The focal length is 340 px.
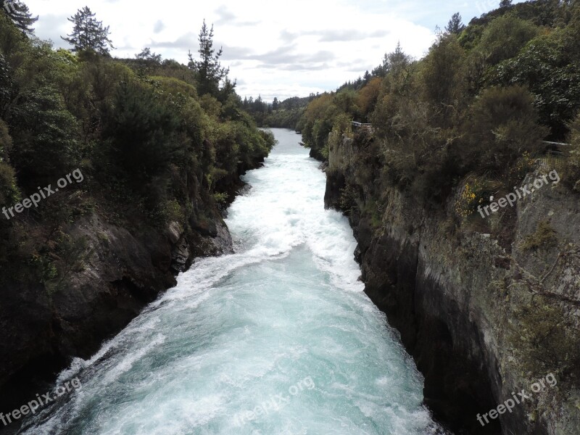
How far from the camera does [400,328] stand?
437 inches

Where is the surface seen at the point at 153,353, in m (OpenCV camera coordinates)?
(-3.96, 3.94, 9.98)

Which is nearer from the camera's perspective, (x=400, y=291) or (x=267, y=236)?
(x=400, y=291)

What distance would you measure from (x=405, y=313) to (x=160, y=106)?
12.3m

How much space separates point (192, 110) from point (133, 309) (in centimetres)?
1085

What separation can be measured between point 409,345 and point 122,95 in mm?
13381

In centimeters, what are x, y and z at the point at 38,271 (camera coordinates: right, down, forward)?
(-594, 128, 814)

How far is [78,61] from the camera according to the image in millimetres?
20141

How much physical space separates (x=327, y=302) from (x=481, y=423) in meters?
6.46

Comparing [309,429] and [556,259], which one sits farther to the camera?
[309,429]

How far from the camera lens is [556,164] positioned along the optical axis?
610cm

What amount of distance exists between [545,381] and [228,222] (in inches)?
774

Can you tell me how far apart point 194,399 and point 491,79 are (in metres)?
12.8

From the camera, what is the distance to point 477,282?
7418 mm

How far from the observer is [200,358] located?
9773mm

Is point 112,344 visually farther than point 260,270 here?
No

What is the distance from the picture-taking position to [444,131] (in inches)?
371

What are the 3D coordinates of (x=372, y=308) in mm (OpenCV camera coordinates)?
(3018, 3337, 12625)

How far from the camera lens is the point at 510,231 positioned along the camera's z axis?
6914 mm

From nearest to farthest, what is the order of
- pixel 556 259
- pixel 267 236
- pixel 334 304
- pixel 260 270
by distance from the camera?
pixel 556 259 < pixel 334 304 < pixel 260 270 < pixel 267 236

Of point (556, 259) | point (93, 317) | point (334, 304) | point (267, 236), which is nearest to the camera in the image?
point (556, 259)

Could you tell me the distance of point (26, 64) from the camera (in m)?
10.4

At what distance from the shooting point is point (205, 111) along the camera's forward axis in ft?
102
